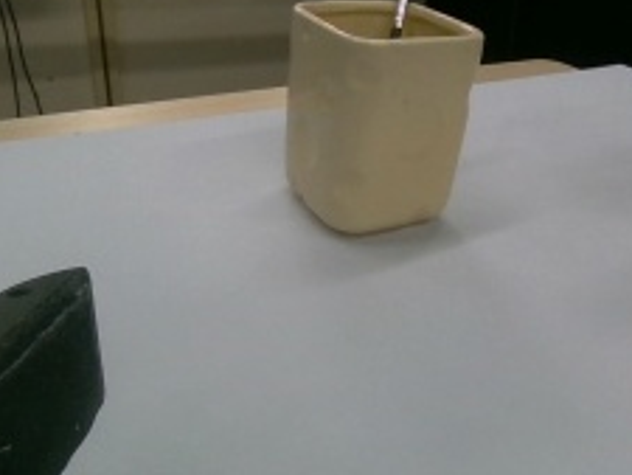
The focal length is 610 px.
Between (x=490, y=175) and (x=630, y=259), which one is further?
(x=490, y=175)

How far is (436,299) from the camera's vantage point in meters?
0.298

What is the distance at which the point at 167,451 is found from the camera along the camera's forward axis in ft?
0.694

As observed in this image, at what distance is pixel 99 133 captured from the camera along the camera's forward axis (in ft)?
1.407

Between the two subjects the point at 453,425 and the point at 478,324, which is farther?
the point at 478,324

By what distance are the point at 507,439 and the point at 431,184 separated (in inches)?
6.03

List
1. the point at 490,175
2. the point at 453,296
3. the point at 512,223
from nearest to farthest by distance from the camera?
the point at 453,296 < the point at 512,223 < the point at 490,175

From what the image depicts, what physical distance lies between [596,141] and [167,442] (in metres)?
0.418

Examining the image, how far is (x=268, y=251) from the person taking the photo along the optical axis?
0.322 m

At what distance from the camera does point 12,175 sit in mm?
372

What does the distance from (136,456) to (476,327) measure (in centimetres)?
15.8

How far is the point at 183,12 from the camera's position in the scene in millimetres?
1530

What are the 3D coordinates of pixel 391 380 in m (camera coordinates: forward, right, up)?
(0.249, 0.031, -0.059)

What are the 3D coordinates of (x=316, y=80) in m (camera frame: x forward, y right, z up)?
(0.310, 0.000, 0.079)

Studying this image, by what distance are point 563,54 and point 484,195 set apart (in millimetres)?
1167

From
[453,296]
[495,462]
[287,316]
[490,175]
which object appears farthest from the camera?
[490,175]

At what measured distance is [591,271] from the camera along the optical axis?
33.0 centimetres

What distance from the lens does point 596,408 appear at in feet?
0.797

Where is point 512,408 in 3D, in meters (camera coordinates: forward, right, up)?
(0.240, 0.078, -0.068)

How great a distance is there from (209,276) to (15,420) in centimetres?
23.2

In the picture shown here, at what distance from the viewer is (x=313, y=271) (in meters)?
0.310

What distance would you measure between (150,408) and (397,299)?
127mm

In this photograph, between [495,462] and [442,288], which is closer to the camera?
[495,462]
